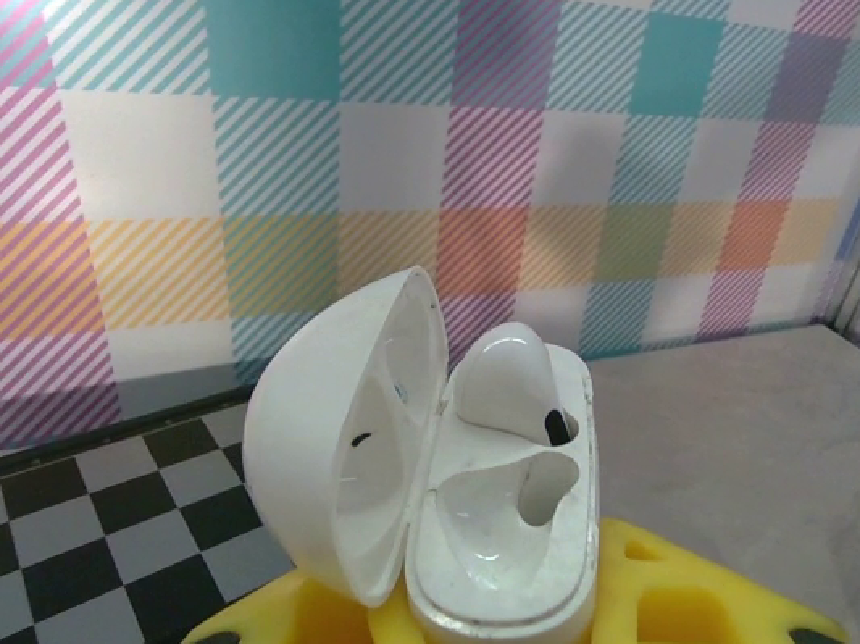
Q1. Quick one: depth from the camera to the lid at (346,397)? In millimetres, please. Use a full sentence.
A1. From the lens, the lid at (346,397) is about 62 millimetres away.

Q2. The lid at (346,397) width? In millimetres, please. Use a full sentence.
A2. The span of the lid at (346,397) from edge to edge is 21 millimetres.

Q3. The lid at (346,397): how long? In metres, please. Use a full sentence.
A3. A ruler laid along the lid at (346,397) would read about 0.034 metres.

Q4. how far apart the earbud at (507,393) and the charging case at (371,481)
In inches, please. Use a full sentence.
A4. Going straight from the earbud at (507,393) to the charging case at (371,481) covers 0.8 inches.

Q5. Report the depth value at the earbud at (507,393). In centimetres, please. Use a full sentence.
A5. The z-distance from the camera to the earbud at (507,393) is 7.8 centimetres.

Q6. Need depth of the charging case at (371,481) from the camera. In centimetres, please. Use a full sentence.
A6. The charging case at (371,481) appears at a camera distance of 6.6 centimetres.

